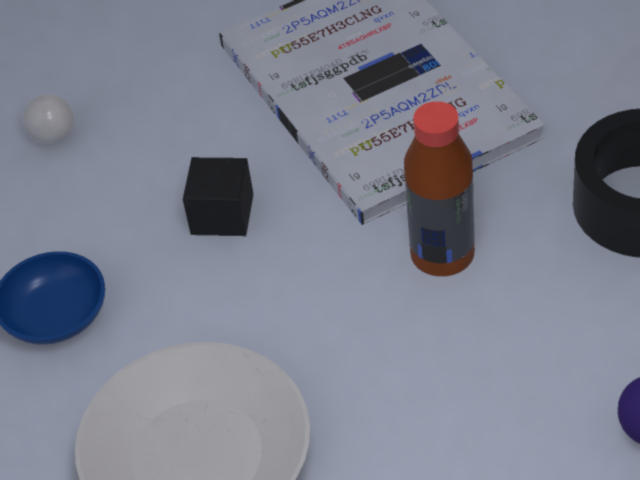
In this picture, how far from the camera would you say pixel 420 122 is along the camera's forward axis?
42.15 inches

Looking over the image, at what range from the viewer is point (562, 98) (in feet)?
4.16

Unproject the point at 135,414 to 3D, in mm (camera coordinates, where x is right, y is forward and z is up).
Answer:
(-125, 1096, -118)

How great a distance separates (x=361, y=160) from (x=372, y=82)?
0.09 m

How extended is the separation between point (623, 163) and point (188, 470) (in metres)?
0.40

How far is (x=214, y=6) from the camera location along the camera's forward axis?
137.6cm

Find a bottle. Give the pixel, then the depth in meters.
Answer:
(439,192), 1.094 meters

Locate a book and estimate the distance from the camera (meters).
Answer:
[373,90], 1.272 meters

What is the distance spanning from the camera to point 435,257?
1.15m

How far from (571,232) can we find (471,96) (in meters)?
0.15

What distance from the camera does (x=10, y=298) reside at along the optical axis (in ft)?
3.84

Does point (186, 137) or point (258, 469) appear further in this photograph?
point (186, 137)

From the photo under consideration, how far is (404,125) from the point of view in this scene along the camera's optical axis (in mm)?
1244

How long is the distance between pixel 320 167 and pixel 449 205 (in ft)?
0.52

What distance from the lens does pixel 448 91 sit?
4.145 ft

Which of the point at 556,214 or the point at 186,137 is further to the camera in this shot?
the point at 186,137

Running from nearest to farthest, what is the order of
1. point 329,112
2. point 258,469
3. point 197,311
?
point 258,469
point 197,311
point 329,112

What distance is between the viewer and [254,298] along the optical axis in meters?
1.16

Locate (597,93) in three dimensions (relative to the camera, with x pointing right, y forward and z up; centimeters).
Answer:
(21.7, 126.8, 11.5)
